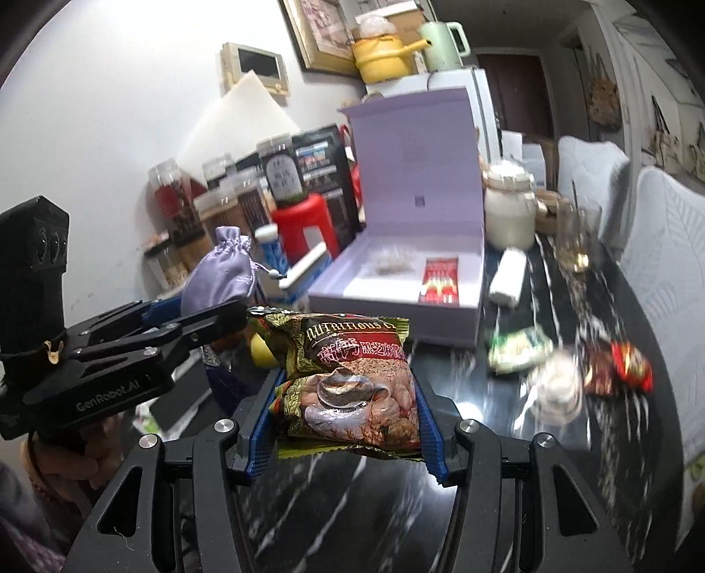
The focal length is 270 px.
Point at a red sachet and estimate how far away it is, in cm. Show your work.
Location: (441, 284)
Edge pixels: (422, 281), (458, 281)
Apparent span = 458 - 422 = 36 px
True span: about 5.3 cm
Depth = focal length * true span / apparent span = 270 * 5.3 / 36 = 39.8 cm
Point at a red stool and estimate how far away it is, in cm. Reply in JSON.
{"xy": [304, 225], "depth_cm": 40.3}
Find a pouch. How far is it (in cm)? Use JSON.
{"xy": [223, 273], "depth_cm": 15.2}
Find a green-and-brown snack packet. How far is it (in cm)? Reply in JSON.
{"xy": [348, 379], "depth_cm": 9.3}
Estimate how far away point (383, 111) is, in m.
0.387
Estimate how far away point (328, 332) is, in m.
0.109
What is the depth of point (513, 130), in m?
2.567
